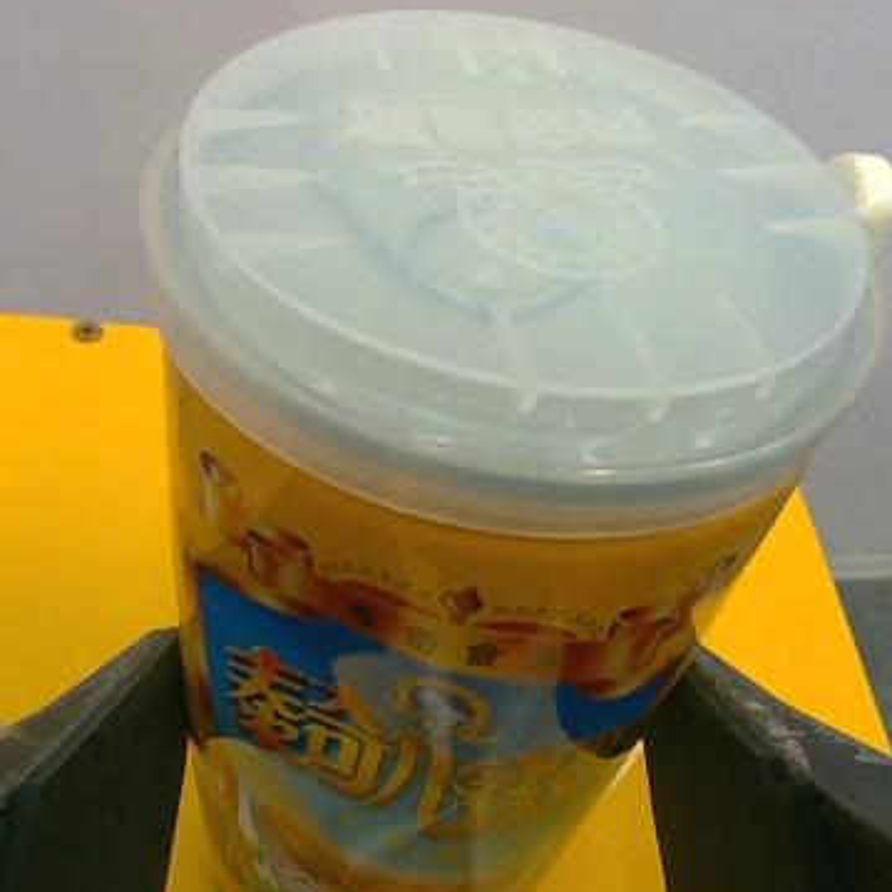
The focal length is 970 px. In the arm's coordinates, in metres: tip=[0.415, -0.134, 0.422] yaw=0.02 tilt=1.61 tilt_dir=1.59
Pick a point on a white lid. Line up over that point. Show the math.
White lid: at (503, 272)
Spot straight below the gripper: (417, 650)
Error right in the picture: about -0.004 m
Error up in the picture: about -0.021 m (as if seen from straight overhead; perspective puts the point's pixel above the landing spot)
Picture right, in the arm's axes = (cos(yaw), sin(yaw)) = (cos(0.02), sin(0.02)) = (1.000, 0.020)
Picture up, in the arm's axes = (-sin(yaw), cos(yaw)) = (-0.020, 1.000)
Move = error right * picture right + error up * picture up = -0.004 * (1.000, 0.020) + (-0.021) * (-0.020, 1.000) = (-0.004, -0.021) m
New position = tip + move = (0.415, -0.134) + (-0.004, -0.021) = (0.411, -0.155) m
Length of the move = sqrt((-0.004)^2 + (-0.021)^2) = 0.021 m
Lined up to begin with (within 0.02 m)? 0.021 >= 0.02, so no
